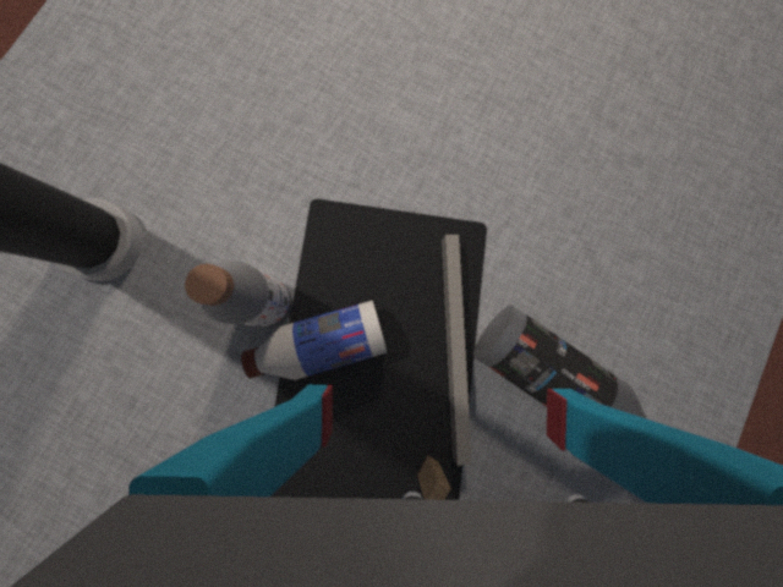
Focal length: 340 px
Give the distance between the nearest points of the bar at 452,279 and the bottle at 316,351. 7.0 cm
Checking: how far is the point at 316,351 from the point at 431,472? 16.6 cm
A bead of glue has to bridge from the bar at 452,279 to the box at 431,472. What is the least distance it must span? 1.7 cm
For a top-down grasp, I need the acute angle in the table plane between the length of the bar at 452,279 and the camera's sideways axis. 88°
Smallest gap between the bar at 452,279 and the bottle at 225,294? 17.6 cm
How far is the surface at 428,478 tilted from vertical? 0°
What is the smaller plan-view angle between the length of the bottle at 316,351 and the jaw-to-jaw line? 17°
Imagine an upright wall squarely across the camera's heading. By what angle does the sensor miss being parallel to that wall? 83°
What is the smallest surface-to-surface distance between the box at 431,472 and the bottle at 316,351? 12.3 cm
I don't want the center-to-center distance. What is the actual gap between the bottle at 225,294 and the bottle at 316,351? 1.0 cm
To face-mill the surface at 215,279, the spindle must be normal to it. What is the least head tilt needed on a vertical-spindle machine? 0°
